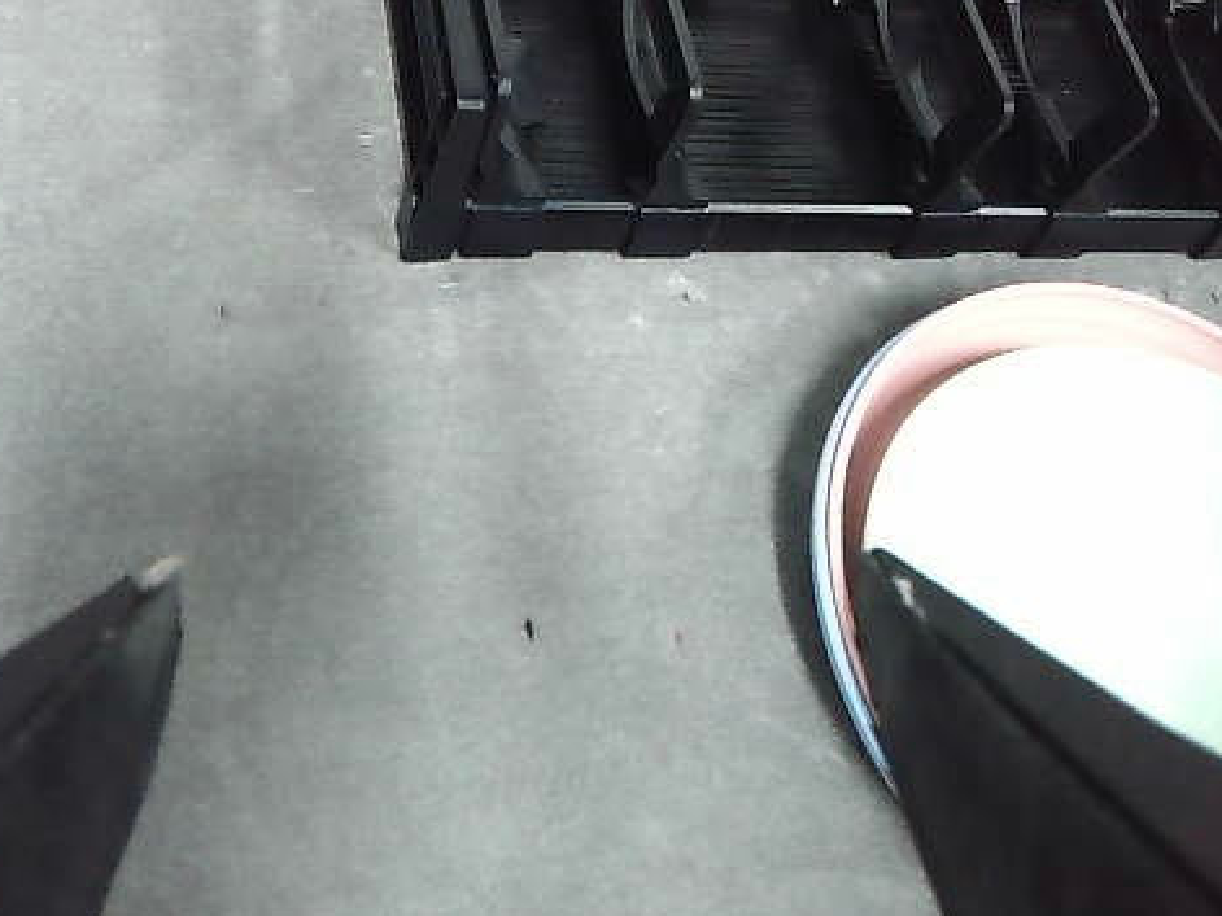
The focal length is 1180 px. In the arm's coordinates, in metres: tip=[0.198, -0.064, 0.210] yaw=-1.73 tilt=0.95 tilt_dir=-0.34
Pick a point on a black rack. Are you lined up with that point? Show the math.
Black rack: pixel (608, 97)
Going straight down, the gripper lands at: (329, 854)
Offset right in the picture ≈ 0.072 m
Offset up in the picture ≈ 0.233 m
Picture right, in the arm's axes = (cos(yaw), sin(yaw)) = (cos(-1.73), sin(-1.73)) = (-0.159, -0.987)
Picture up, in the arm's axes = (-sin(yaw), cos(yaw)) = (0.987, -0.159)
Move = offset right × picture right + offset up × picture up = 0.072 × (-0.159, -0.987) + 0.233 × (0.987, -0.159) = (0.219, -0.108) m
Target = tip + move = (0.198, -0.064) + (0.219, -0.108) = (0.417, -0.172) m
Length of the move = √(0.219² + (-0.108)²) = 0.244 m
Lined up (within 0.02 m)? 0.244 ≥ 0.02, so no
